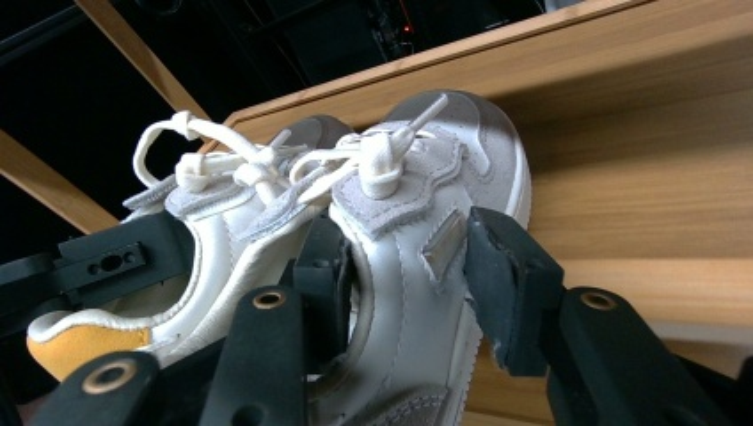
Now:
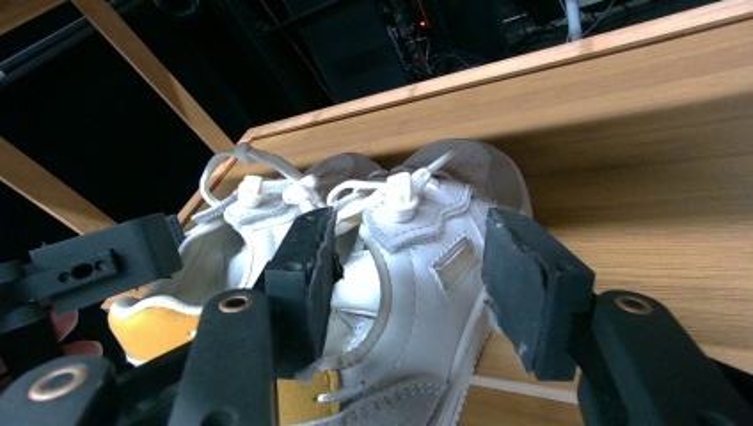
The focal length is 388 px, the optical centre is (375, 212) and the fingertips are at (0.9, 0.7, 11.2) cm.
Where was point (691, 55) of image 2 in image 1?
[676, 12]
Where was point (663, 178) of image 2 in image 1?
[653, 119]
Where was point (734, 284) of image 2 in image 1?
[731, 205]
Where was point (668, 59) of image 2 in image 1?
[653, 17]
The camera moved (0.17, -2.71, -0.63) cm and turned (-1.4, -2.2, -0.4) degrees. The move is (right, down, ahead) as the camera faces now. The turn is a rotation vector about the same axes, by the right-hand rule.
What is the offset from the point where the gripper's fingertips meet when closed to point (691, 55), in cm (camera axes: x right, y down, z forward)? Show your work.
Match in image 1: (676, 12)
Lens distortion: small
Corrected for the turn = (676, 12) rotated by (1.4, 2.2, 0.4) degrees = (706, -5)
Disparity in y = -5 - 55 = -60 px
Pixels from centre = -5 - 212 = -217 px
Depth = (focal length * move down - pixels from centre * move ahead) / disparity = (388 * (-2.71) - (-217) * (-0.63)) / (-60) = (-1051.48 - 136.71) / (-60) = -1188.19 / (-60) = 19.8 cm
Right of the camera: about 16.3 cm
Down from the camera: about -8.1 cm
From the fingertips = (right, down, depth) - fingertips = (16.3, -8.1, 19.8) - (0.9, 0.7, 11.2) = (15.4, -8.8, 8.6) cm
Would closing now pinch that exact spot? no
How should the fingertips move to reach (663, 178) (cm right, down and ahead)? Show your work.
Match in image 1: (653, 119)
Lens distortion: small
Corrected for the turn = (653, 119) rotated by (1.4, 2.2, 0.4) degrees = (679, 108)
Disparity in y = 108 - 178 = -70 px
Pixels from centre = 108 - 212 = -104 px
Depth = (focal length * move down - pixels from centre * move ahead) / disparity = (388 * (-2.71) - (-104) * (-0.63)) / (-70) = (-1051.48 - 65.52) / (-70) = -1117 / (-70) = 16.0 cm
Right of the camera = (x - centre x) * depth / focal length = (663 - 375) * 16.0 / 388 = 11.9 cm
Down from the camera = (y - centre y) * depth / focal length = (178 - 212) * 16.0 / 388 = -1.4 cm
From the fingertips = (right, down, depth) - fingertips = (11.9, -1.4, 16.0) - (0.9, 0.7, 11.2) = (11.0, -2.1, 4.8) cm
Would closing now pinch that exact spot? no
